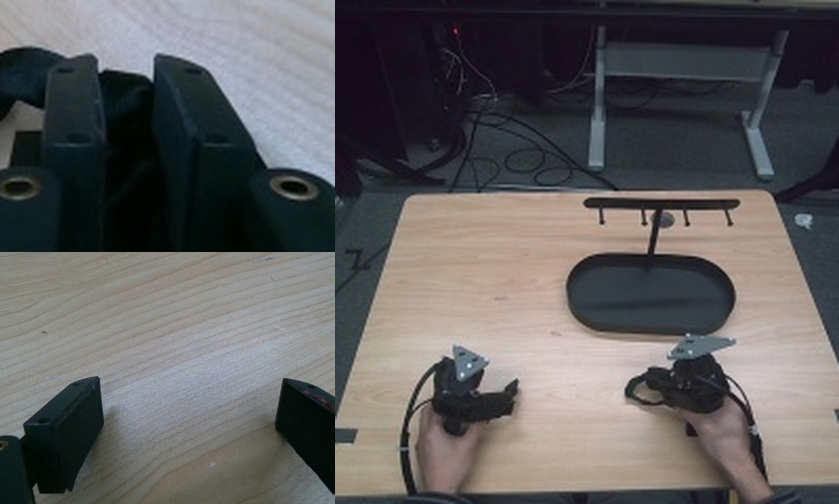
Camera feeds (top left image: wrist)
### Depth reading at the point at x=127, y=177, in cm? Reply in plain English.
Somewhere near 9.8 cm.

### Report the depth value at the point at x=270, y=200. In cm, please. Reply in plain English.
The camera is 7.2 cm from the point at x=270, y=200.

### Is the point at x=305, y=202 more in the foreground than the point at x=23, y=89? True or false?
True.

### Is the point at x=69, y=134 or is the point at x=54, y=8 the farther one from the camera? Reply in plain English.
The point at x=54, y=8 is farther.

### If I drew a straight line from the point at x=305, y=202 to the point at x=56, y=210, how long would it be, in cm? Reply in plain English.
Roughly 3.1 cm in a straight line.

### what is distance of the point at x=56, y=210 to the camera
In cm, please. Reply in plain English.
The depth is 6.6 cm.

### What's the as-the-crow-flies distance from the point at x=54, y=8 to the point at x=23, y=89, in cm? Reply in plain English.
Roughly 4.6 cm in a straight line.

